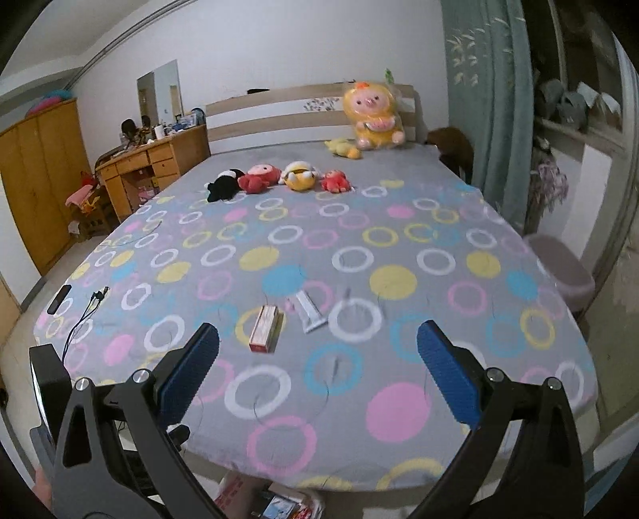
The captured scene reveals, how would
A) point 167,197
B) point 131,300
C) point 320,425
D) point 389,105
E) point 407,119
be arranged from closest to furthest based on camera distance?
point 320,425 < point 131,300 < point 167,197 < point 389,105 < point 407,119

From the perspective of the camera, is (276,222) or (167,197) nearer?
(276,222)

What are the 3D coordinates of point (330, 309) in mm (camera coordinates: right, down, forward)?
(22, 108, 494)

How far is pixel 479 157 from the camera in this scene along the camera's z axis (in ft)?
3.647

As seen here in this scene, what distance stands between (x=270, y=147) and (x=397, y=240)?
1602 millimetres

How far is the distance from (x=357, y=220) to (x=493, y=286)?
1.509 ft

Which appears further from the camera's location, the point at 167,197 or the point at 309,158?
the point at 309,158

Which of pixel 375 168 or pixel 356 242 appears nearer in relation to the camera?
pixel 356 242

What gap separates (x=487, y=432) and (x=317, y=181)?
113.7cm

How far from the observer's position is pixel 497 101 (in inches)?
30.51

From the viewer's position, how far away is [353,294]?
52.3 cm

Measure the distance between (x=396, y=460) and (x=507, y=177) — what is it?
1276 millimetres

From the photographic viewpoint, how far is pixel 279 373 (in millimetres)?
380

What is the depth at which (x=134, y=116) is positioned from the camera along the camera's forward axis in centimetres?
179.2

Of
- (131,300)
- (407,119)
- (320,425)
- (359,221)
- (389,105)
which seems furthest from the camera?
(407,119)

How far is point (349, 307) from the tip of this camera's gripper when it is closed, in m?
0.375

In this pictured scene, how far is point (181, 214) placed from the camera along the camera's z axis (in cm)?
97.5

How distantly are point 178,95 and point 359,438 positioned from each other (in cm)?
271.3

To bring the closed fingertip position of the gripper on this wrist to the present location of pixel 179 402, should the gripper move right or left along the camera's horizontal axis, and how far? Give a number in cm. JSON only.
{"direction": "left", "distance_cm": 5.3}

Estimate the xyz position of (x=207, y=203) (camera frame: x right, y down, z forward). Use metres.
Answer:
(-0.520, -0.245, 1.040)

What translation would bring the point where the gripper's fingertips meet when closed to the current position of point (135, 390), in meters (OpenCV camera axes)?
(-0.063, 0.008, -0.074)

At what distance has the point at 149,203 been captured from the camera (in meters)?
1.189

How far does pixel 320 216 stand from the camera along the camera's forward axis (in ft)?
2.691

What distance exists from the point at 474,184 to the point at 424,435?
1.433m

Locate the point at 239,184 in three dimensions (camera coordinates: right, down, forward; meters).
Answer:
(-0.370, -0.332, 1.055)

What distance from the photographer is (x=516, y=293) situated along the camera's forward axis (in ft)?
1.467

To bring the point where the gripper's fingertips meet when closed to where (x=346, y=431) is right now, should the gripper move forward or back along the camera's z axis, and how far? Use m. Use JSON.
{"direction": "forward", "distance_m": 0.159}
